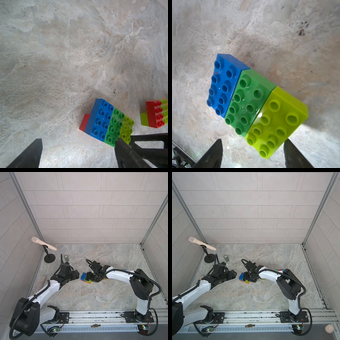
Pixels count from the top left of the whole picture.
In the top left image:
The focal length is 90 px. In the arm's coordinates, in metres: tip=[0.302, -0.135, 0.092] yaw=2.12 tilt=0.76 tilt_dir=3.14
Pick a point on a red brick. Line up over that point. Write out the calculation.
Red brick: at (85, 123)
Where the gripper would land: (58, 125)
Offset right in the picture ≈ 0.047 m
Offset up in the picture ≈ 0.002 m
Picture right, in the arm's axes = (cos(yaw), sin(yaw)) = (cos(2.12), sin(2.12)) = (-0.522, 0.853)
Picture up, in the arm's axes = (-sin(yaw), cos(yaw)) = (-0.853, -0.522)
Move = offset right · picture right + offset up · picture up = 0.047 · (-0.522, 0.853) + 0.002 · (-0.853, -0.522) = (-0.026, 0.039) m
Target = tip + move = (0.302, -0.135) + (-0.026, 0.039) = (0.276, -0.096) m
Distance to move = √((-0.026)² + 0.039²) = 0.047 m
Lined up before the move (within 0.02 m)? 0.047 ≥ 0.02, so no
